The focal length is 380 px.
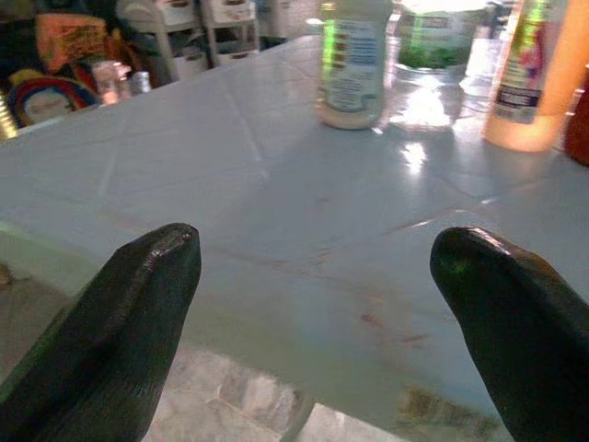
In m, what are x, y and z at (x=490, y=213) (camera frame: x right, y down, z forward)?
(0.110, -0.004, 0.217)

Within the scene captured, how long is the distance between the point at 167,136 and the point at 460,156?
0.243 metres

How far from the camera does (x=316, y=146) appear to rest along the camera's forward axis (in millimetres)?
300

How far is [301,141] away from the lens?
30.9 cm

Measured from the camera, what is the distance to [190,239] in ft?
0.307

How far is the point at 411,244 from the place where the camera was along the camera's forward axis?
19.3 centimetres

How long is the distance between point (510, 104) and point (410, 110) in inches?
2.87

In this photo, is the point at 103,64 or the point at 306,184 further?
the point at 103,64

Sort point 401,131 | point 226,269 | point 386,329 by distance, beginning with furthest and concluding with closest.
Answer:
point 401,131
point 226,269
point 386,329

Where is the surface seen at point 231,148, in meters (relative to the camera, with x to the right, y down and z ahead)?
(-0.056, -0.058, 0.302)

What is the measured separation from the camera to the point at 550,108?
263 mm

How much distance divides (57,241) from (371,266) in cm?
16.9

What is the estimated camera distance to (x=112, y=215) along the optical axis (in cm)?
22.2

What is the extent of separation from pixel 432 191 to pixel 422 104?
103 mm

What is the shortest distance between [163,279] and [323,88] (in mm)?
274

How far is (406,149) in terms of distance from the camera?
294mm

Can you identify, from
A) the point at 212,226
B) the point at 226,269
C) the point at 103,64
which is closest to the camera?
the point at 226,269

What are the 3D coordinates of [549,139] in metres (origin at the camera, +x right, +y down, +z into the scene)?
(0.184, -0.060, 0.277)

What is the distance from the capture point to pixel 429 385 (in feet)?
0.429

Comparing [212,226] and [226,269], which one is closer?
[226,269]

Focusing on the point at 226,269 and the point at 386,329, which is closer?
the point at 386,329

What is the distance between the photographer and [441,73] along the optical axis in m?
0.288

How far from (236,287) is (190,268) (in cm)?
7.8
